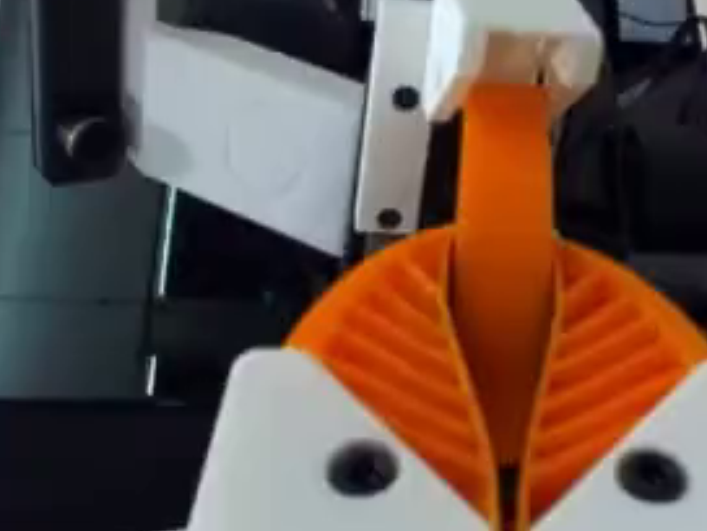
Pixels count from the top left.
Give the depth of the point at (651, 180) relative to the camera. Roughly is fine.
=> Looks like 41 centimeters.
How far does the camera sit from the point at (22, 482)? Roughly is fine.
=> The depth is 178 centimeters.
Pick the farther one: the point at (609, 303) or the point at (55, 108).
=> The farther one is the point at (55, 108).
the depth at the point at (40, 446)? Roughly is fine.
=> That's 180 centimeters.
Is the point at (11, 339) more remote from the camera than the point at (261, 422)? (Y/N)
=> Y
